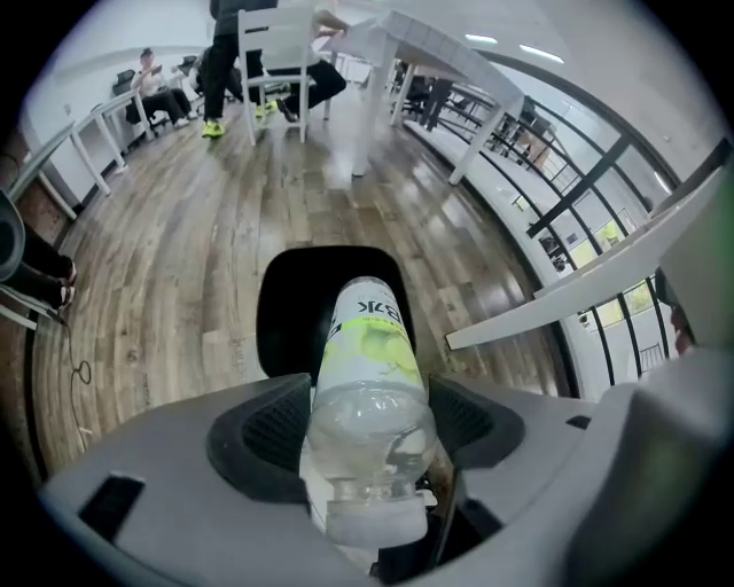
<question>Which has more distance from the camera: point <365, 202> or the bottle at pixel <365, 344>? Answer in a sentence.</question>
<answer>For the bottle at pixel <365, 344> versus point <365, 202>, the deeper object is point <365, 202>.</answer>
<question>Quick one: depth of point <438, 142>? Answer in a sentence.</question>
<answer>As far as I can tell, point <438, 142> is 1.205 meters from the camera.</answer>
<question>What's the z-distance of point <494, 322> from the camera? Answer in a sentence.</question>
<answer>Point <494, 322> appears at a camera distance of 0.359 meters.</answer>
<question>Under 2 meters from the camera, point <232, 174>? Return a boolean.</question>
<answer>true</answer>
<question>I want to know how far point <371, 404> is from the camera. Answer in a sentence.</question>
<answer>The depth at point <371, 404> is 0.062 meters.</answer>
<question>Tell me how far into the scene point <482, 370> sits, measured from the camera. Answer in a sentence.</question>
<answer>The camera sees point <482, 370> at a depth of 0.523 meters.</answer>
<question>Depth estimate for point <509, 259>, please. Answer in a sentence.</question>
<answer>The z-distance from the camera to point <509, 259> is 0.832 meters.</answer>
